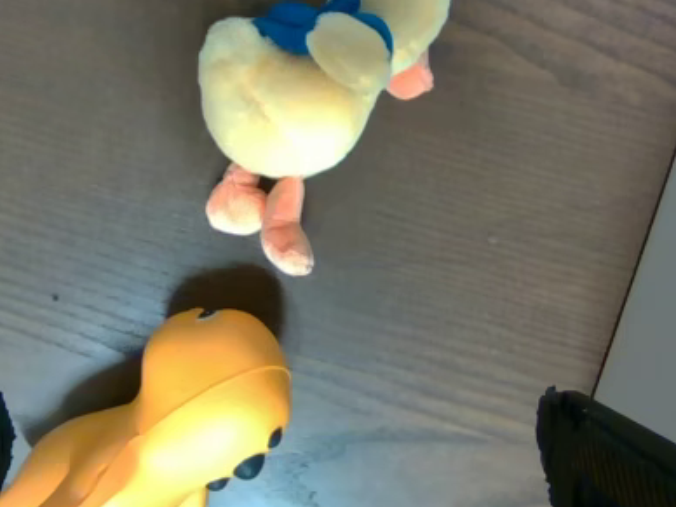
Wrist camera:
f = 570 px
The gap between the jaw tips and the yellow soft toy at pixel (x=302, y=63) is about 14.4 cm.
